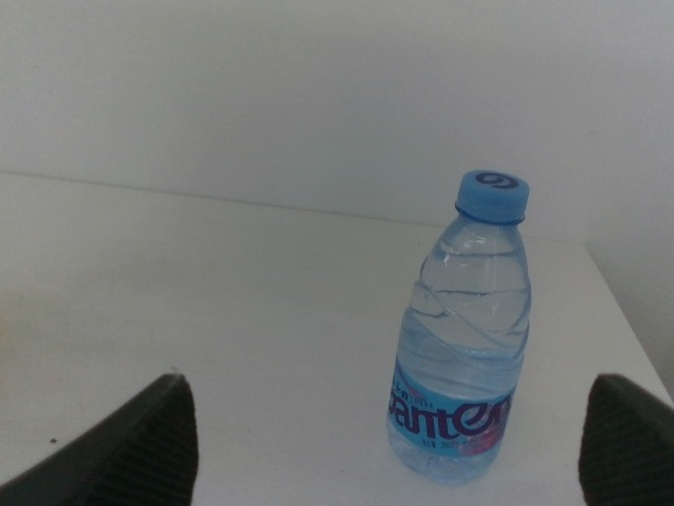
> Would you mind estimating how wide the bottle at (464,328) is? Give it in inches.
2.4
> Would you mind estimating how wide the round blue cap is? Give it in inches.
1.2
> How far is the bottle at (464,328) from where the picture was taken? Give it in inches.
12.0
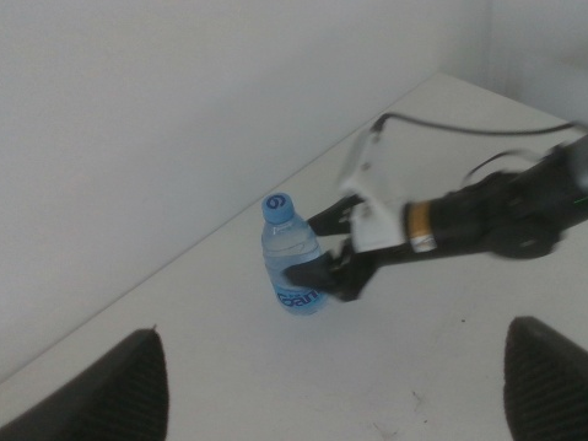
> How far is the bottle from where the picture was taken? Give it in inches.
22.3
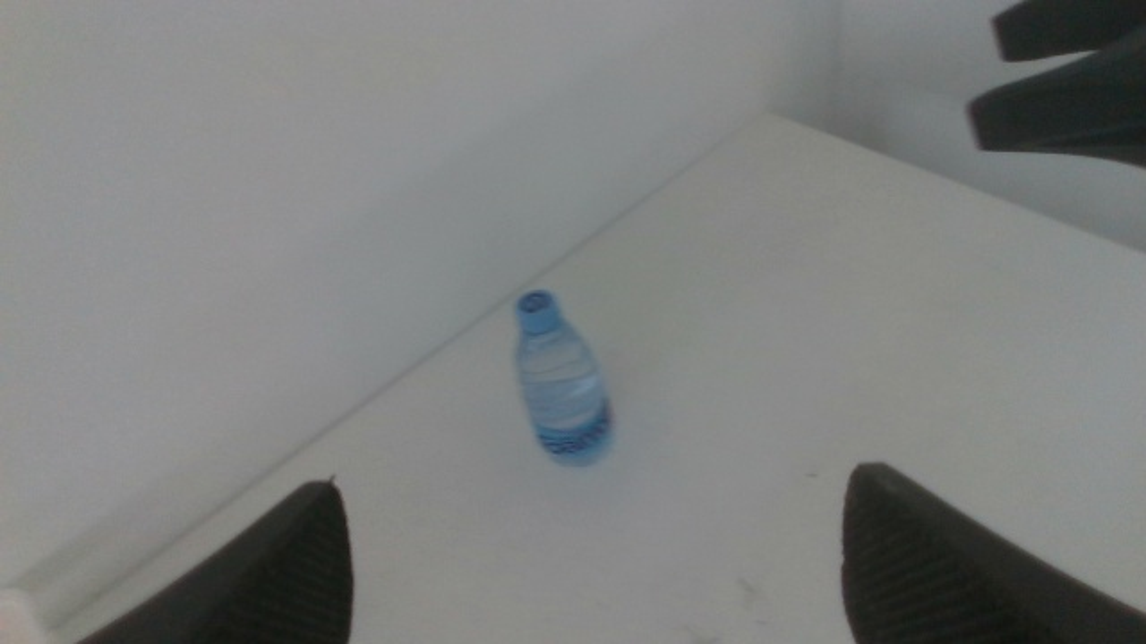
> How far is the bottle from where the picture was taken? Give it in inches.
22.8
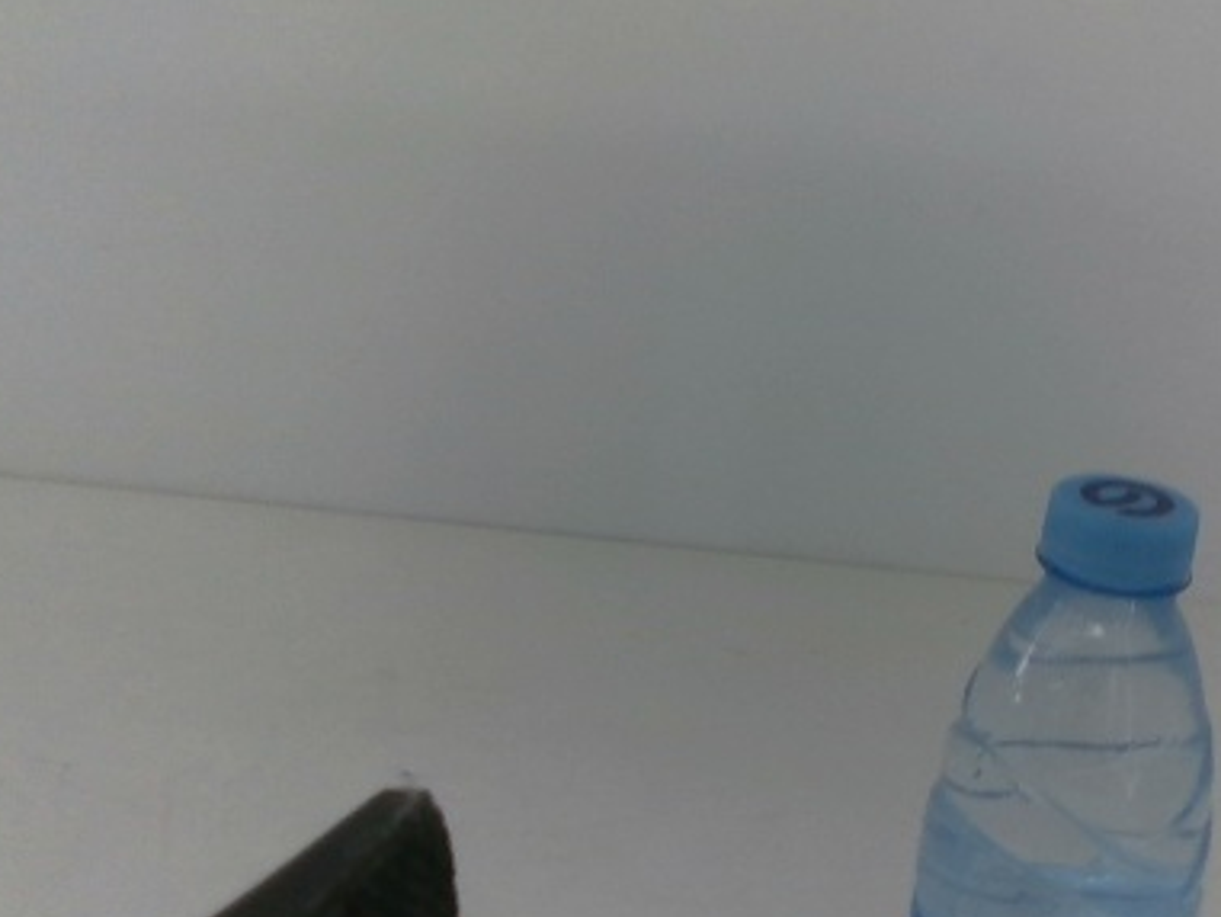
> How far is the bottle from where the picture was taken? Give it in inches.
12.1
